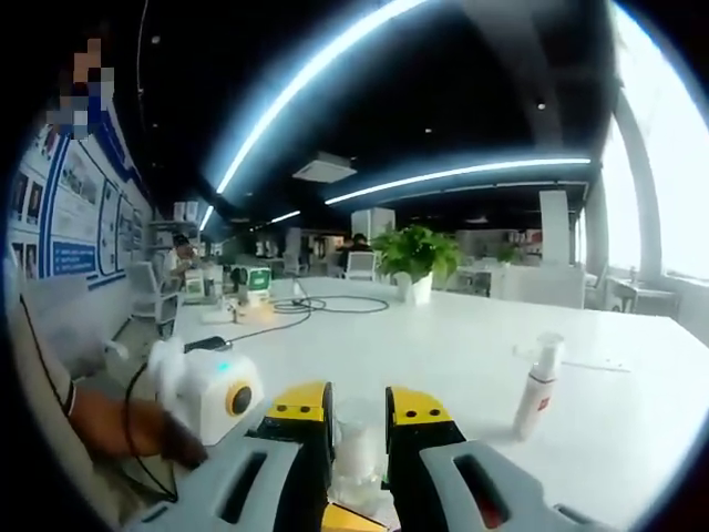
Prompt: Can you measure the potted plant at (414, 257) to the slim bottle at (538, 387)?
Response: approx. 68.5 cm

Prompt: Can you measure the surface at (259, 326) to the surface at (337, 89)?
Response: approx. 249.9 cm

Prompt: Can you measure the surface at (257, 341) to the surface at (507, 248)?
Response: approx. 493.5 cm

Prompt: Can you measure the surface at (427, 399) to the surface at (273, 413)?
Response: approx. 6.2 cm

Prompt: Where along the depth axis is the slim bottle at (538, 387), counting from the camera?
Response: approx. 16.6 cm

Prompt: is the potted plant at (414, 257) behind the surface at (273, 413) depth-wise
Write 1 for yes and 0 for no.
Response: 1

